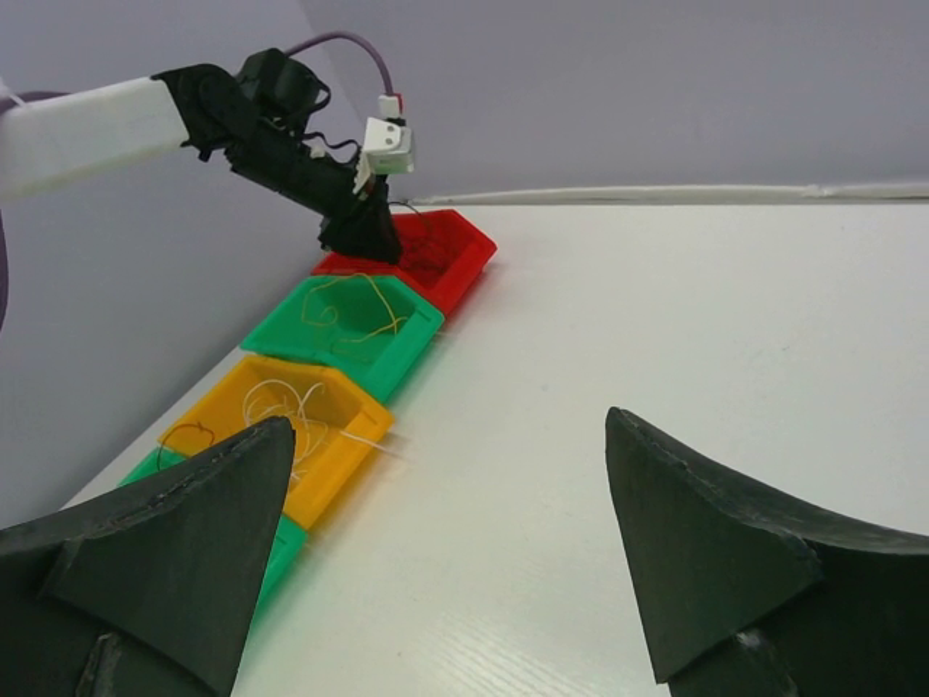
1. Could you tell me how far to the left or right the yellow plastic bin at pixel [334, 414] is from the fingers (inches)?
left by 4.6
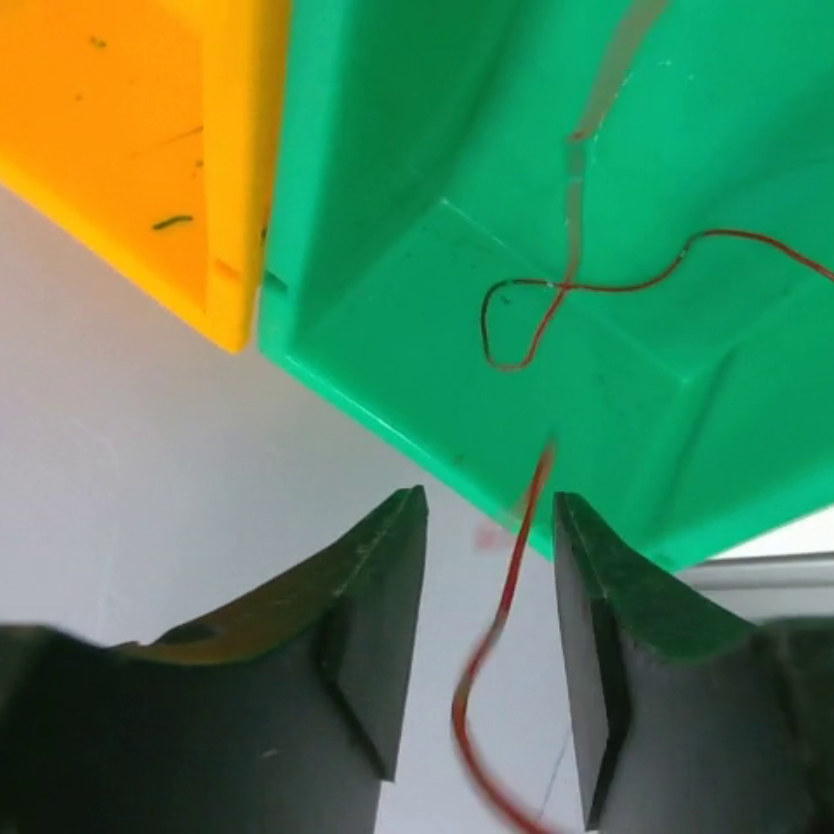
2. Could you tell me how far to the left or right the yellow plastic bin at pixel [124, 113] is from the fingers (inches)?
left by 4.0
